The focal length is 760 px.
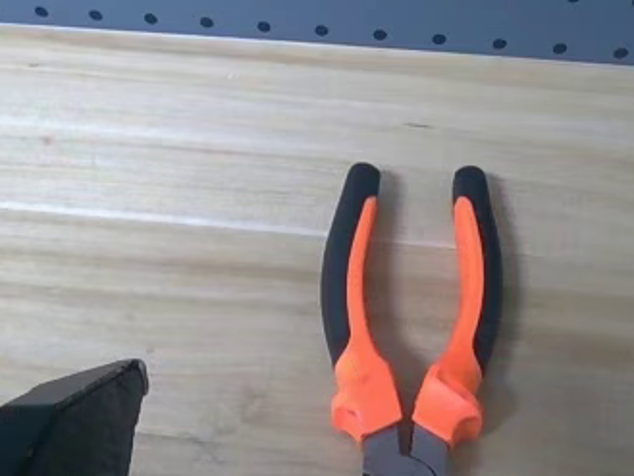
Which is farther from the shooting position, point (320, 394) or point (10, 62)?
point (10, 62)

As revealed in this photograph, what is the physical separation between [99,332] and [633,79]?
0.23 m

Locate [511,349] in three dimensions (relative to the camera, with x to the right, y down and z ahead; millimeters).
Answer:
(62, 36, 238)

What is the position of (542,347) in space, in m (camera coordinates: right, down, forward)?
(0.072, 0.035, 0.238)

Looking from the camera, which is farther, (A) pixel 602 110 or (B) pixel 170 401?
(A) pixel 602 110

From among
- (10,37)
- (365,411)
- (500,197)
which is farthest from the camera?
(10,37)

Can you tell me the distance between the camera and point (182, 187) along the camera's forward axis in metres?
0.28

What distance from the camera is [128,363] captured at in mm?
101

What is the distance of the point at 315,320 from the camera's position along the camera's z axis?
24.8 centimetres

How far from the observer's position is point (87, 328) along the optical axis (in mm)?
250

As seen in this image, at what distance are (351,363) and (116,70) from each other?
17.4 cm

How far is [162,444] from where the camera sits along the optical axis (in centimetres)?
22.5

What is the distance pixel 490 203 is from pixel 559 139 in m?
0.05

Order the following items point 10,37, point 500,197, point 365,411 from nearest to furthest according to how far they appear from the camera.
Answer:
point 365,411, point 500,197, point 10,37

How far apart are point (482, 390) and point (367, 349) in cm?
3.9

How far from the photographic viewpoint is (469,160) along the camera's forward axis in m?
0.29

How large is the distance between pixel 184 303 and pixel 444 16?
0.15 m

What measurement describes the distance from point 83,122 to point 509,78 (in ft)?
0.56

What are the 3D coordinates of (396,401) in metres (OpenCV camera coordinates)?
(0.023, 0.047, 0.212)

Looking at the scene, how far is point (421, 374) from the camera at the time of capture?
234mm

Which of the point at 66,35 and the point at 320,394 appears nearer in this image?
the point at 320,394

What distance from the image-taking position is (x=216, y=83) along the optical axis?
0.32 metres

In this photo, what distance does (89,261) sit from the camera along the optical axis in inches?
10.48
